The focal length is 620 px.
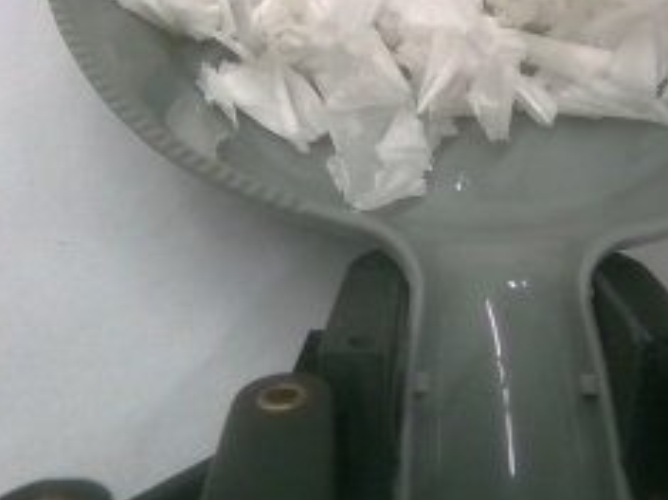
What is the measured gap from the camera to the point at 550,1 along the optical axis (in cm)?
13.0

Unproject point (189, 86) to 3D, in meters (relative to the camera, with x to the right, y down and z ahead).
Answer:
(-0.027, -0.031, 0.123)

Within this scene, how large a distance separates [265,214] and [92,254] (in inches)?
1.40

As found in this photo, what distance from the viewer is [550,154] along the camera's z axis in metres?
0.123

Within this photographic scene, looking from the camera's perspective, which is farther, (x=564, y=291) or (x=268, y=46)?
(x=268, y=46)

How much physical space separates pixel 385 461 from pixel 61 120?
0.117 metres

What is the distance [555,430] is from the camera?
71 millimetres

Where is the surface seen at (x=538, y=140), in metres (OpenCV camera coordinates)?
(0.043, -0.023, 0.124)

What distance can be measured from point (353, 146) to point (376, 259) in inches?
1.13

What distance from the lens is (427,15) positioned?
12.1 centimetres

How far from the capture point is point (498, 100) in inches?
4.74

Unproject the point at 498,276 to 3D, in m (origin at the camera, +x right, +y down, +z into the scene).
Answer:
(0.024, 0.004, 0.087)

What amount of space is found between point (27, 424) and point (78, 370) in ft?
0.039

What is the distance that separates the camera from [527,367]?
77 millimetres

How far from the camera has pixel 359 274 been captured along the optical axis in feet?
0.302

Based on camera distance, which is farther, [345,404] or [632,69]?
[632,69]

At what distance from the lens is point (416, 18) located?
0.395ft

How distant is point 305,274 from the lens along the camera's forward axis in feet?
0.424

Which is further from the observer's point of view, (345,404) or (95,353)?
(95,353)

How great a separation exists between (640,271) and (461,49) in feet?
0.189

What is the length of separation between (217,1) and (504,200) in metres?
0.068
